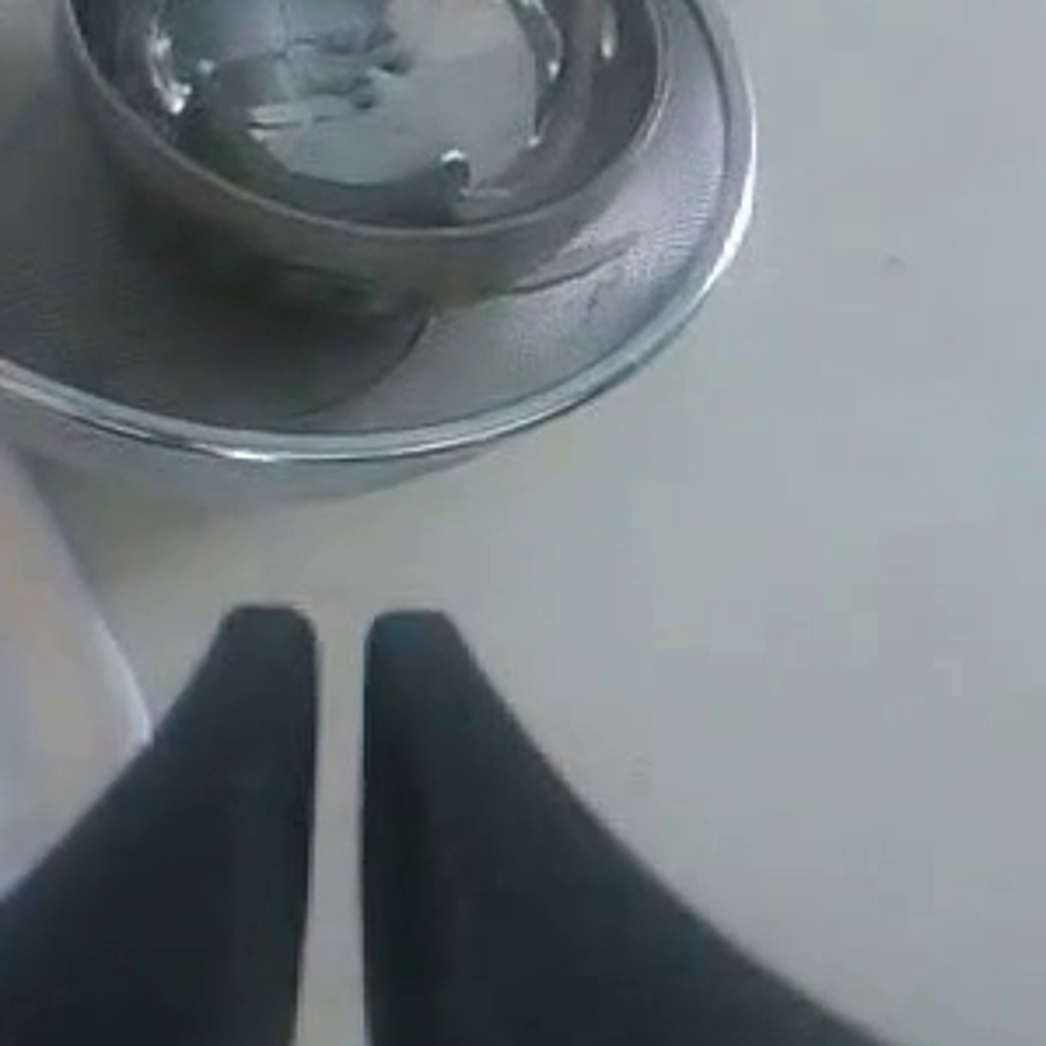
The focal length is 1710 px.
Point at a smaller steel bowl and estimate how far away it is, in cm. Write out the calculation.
Position in the image: (369, 57)
Opposite edges: (64, 55), (666, 55)
Span in the image = 666 − 64 = 602 px
Actual span ≈ 13.7 cm
Distance = focal length × actual span ÷ span in the image = 1710 × 13.7 ÷ 602 = 38.9 cm
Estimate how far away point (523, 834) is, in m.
0.09
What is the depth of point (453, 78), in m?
0.42
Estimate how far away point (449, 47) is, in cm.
41.8
